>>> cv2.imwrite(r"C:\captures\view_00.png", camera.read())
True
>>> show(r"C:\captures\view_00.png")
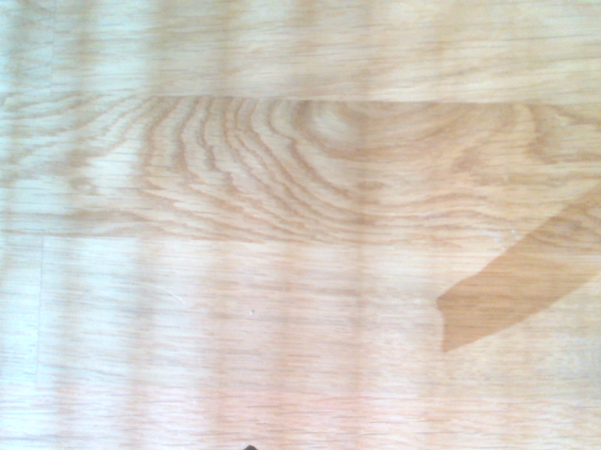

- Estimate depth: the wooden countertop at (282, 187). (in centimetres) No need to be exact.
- 21 centimeters
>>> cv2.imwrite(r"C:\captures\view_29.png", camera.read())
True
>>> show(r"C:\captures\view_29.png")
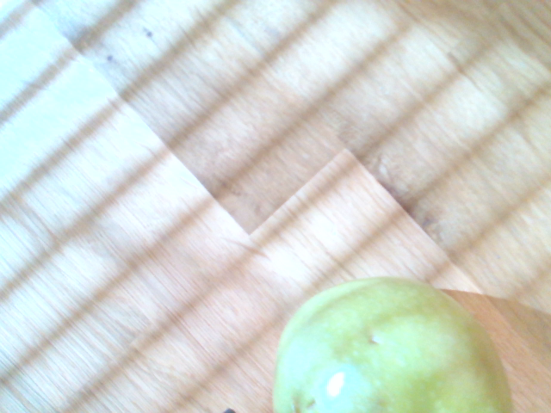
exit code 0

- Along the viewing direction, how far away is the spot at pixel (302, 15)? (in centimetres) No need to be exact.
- 19 centimeters
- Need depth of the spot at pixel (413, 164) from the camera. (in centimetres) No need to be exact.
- 19 centimeters
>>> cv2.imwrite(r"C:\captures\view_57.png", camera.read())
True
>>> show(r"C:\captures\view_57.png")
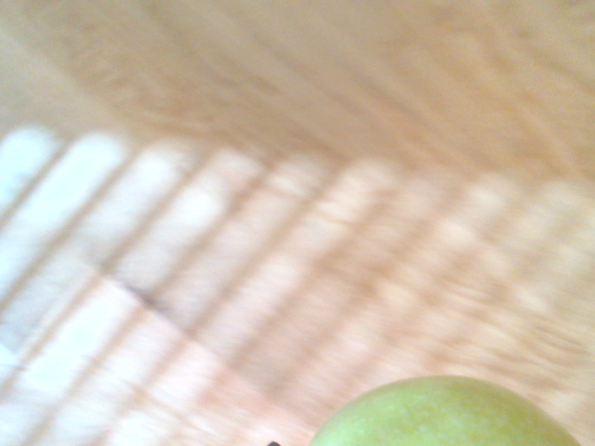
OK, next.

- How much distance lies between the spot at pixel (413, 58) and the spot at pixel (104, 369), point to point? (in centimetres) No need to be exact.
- 20 centimeters
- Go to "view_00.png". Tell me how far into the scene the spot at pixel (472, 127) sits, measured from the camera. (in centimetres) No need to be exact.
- 21 centimeters
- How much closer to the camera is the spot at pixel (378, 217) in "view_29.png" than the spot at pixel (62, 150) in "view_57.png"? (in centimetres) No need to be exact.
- 6 centimeters
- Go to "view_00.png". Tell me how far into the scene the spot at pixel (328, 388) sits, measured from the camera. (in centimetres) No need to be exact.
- 20 centimeters
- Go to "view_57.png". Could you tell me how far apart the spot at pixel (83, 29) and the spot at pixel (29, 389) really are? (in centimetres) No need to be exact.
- 16 centimeters
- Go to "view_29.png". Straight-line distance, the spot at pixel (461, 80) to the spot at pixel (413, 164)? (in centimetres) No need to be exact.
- 3 centimeters
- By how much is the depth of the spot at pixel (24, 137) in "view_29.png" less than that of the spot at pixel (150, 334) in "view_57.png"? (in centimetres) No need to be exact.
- 6 centimeters
